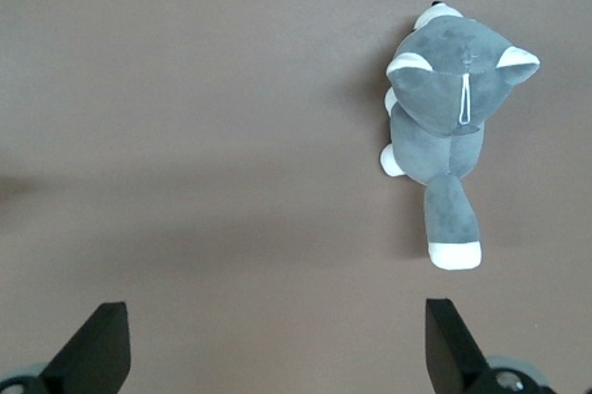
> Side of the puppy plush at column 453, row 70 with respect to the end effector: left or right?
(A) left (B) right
(B) right
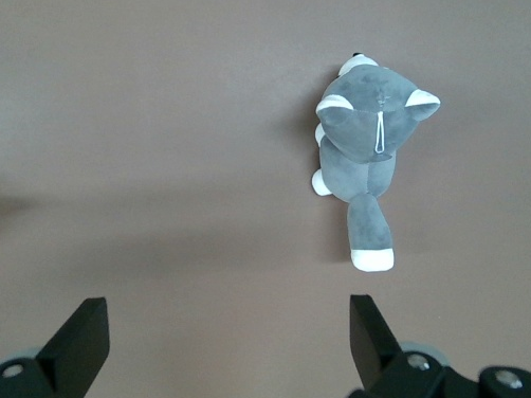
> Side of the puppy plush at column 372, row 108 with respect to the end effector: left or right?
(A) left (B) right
(B) right
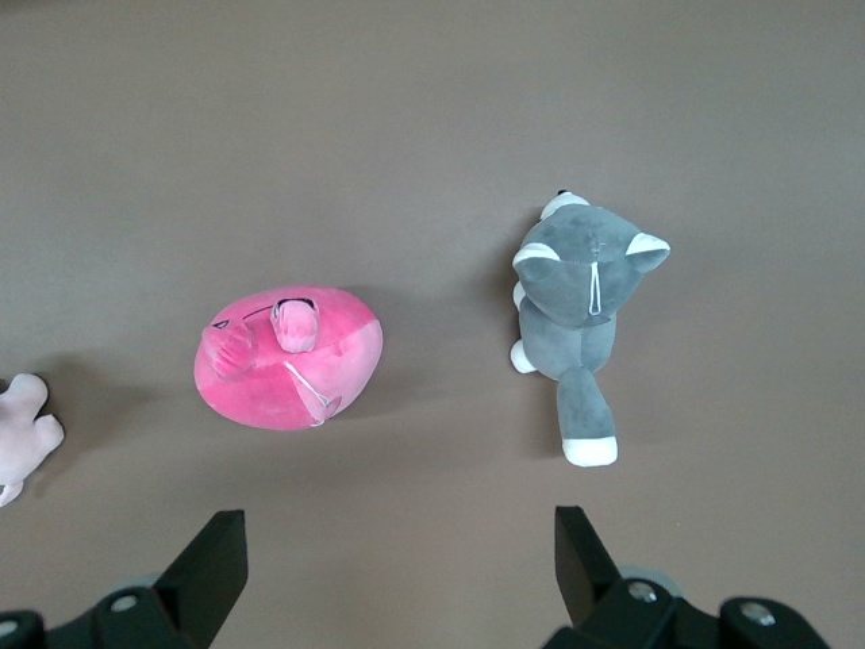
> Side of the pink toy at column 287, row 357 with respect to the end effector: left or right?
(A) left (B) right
(A) left
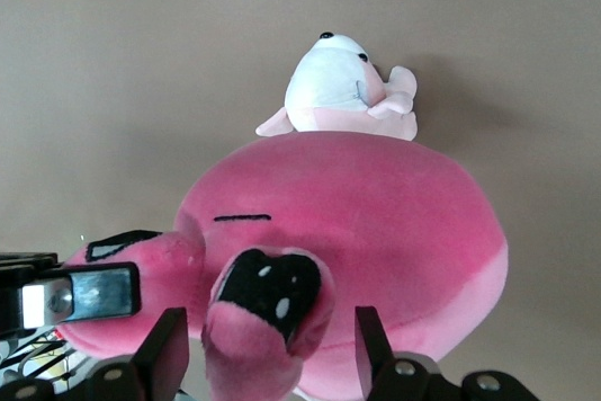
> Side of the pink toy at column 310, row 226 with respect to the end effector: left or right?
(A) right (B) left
(A) right
